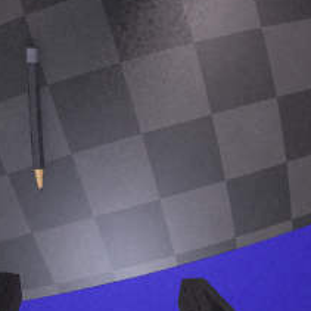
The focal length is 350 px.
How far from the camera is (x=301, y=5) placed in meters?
0.26

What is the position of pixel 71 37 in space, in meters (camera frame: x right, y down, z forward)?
(-0.062, -0.090, 0.250)

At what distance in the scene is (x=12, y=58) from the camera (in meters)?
0.25

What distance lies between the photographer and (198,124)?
11.02 inches

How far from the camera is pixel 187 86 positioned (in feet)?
0.89

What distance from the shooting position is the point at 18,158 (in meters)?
0.27

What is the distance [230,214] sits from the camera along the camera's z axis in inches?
12.04

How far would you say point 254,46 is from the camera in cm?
26.7

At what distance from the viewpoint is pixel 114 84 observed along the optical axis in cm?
26.4

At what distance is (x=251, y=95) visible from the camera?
278 mm
